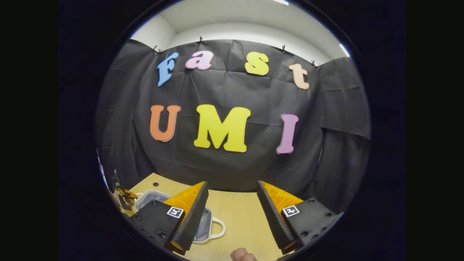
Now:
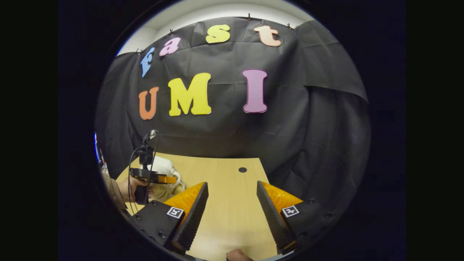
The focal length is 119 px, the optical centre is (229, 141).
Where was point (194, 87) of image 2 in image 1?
[231, 121]
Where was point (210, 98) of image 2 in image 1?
[247, 136]
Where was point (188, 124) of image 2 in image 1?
[217, 159]
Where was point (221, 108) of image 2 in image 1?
[256, 148]
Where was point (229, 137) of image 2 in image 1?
[257, 174]
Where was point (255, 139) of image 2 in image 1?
[279, 176]
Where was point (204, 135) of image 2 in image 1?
[233, 171]
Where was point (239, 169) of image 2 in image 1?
hidden
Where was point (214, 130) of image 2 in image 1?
[244, 167]
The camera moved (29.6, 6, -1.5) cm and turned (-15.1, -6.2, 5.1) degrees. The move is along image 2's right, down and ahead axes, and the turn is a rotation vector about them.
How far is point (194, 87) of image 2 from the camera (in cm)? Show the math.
Match in image 1: (231, 121)
Lens distortion: too large to triangulate
Depth by eye ≈ 70.4 cm
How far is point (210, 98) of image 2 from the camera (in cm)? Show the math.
Match in image 1: (247, 136)
Lens distortion: too large to triangulate
Depth by eye ≈ 72.9 cm
